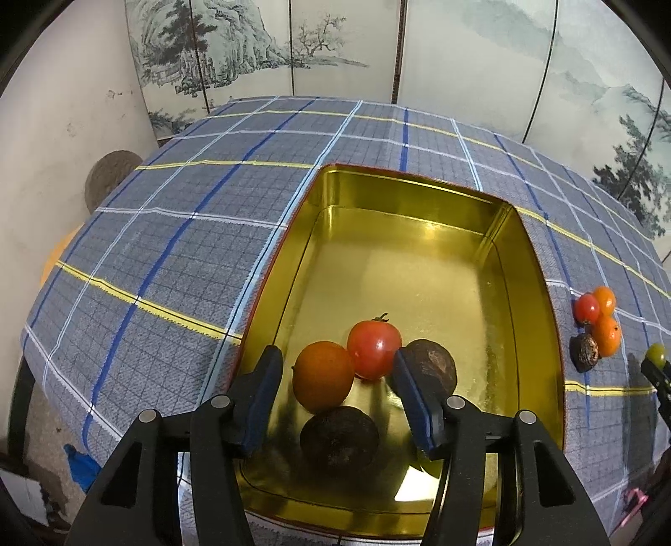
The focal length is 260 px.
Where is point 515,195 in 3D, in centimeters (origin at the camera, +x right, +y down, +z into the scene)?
(24.5, -12.2, 27.6)

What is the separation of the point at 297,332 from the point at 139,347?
13.0 cm

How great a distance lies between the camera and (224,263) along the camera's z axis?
0.199 metres

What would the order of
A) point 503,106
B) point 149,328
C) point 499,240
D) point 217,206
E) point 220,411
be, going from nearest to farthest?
point 220,411
point 149,328
point 499,240
point 217,206
point 503,106

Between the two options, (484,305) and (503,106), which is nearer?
(484,305)

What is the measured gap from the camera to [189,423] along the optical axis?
6.7cm

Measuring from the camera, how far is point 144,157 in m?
1.164

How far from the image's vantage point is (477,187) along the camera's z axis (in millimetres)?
276

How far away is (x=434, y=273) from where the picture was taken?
0.643 ft

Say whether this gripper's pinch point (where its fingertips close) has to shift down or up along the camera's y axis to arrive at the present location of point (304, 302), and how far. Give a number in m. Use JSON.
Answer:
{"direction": "up", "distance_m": 0.022}

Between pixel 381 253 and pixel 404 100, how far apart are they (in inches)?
30.78

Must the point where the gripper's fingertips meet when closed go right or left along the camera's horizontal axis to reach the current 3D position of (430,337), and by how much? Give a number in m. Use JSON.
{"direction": "right", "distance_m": 0.065}

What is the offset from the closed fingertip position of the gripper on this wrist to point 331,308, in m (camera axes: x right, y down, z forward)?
(-0.003, -0.018, 0.046)

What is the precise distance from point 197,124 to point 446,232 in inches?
20.76

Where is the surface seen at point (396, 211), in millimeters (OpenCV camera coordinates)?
(55, -67, 226)

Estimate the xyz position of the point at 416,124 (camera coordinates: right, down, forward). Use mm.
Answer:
(148, -294, 393)

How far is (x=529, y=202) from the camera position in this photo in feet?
0.888

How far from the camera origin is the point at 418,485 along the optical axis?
4.33 inches

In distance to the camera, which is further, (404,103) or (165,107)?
(165,107)

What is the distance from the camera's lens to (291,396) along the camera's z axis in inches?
5.59

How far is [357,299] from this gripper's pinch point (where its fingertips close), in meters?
0.058

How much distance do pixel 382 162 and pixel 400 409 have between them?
0.905ft

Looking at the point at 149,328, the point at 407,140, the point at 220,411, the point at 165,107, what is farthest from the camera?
the point at 165,107

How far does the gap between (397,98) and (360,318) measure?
84.3 cm

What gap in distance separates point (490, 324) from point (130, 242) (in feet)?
1.172

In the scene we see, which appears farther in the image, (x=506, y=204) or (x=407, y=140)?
(x=407, y=140)

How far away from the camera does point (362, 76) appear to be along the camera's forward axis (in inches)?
26.90
